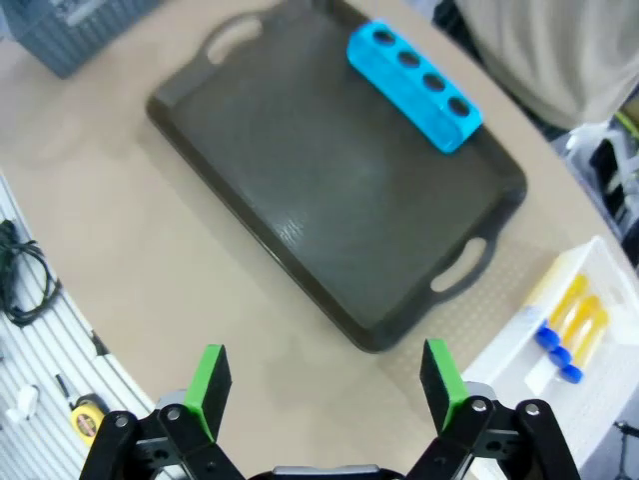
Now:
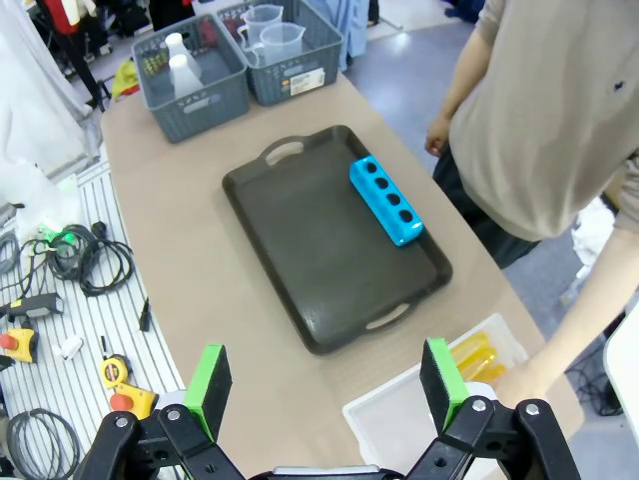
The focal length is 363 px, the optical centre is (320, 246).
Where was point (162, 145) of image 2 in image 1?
[49, 84]
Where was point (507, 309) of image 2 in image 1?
[586, 218]
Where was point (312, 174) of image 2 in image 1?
[286, 64]
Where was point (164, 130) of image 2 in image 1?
[45, 62]
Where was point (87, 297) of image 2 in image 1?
[21, 328]
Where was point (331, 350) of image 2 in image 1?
[395, 339]
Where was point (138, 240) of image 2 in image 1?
[48, 240]
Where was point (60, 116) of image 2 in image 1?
out of view
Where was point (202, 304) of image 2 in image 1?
[170, 315]
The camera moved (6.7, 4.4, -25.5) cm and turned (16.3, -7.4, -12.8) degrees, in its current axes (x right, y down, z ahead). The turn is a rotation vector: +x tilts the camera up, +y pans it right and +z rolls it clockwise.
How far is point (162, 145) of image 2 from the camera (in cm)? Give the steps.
Same point in image 1: (49, 84)
Lens distortion: too large to triangulate
Depth by eye ≈ 75.2 cm
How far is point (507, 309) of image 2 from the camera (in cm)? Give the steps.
Same point in image 1: (586, 218)
Lens distortion: too large to triangulate
Depth by eye ≈ 60.1 cm
